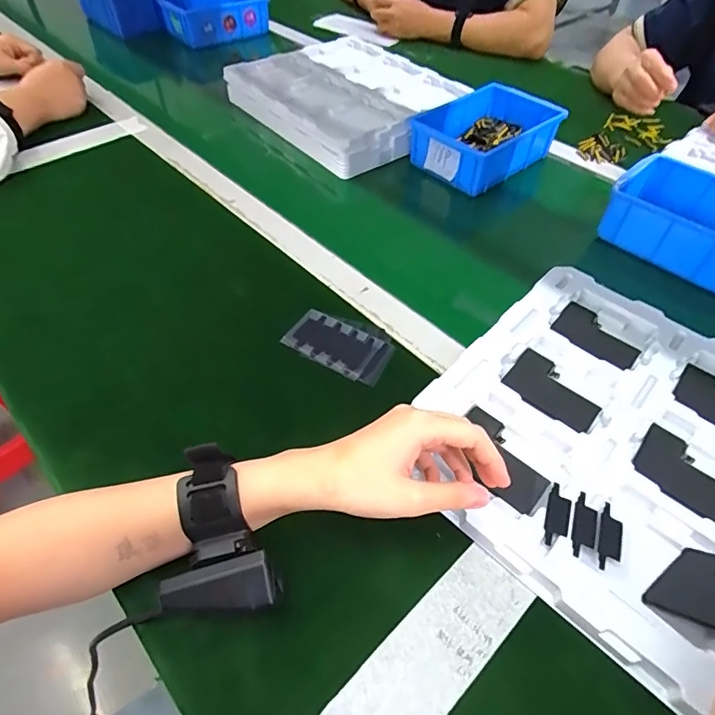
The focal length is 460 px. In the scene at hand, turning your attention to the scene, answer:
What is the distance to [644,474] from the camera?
352mm

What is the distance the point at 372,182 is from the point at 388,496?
50.9 centimetres

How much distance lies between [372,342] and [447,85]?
0.559m

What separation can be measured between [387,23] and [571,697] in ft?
3.930

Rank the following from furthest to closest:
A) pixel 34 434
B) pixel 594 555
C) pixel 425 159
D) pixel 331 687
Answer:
1. pixel 425 159
2. pixel 34 434
3. pixel 594 555
4. pixel 331 687

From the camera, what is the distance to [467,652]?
0.286 meters

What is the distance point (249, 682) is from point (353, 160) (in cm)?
57.6

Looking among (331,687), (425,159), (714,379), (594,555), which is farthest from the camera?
(425,159)

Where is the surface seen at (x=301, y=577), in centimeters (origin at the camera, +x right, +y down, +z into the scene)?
(-3.6, 14.3, 30.1)

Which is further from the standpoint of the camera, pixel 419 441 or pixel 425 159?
pixel 425 159

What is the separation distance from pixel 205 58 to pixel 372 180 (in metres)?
0.693

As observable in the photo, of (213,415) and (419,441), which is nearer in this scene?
(419,441)

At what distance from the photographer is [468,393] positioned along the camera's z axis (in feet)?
1.292

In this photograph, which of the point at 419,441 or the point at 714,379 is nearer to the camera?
the point at 419,441

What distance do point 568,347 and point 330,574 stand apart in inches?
11.60

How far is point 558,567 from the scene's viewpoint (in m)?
0.304

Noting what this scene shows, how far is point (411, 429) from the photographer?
28.1 cm

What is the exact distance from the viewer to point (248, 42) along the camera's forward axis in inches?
40.65

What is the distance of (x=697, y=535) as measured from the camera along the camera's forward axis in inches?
12.79

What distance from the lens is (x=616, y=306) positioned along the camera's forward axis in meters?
0.475

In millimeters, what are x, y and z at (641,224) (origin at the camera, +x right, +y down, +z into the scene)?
(318, -148, 519)

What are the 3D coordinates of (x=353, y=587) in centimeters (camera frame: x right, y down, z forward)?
(-0.2, 14.9, 30.2)

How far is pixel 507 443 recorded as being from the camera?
37.0cm
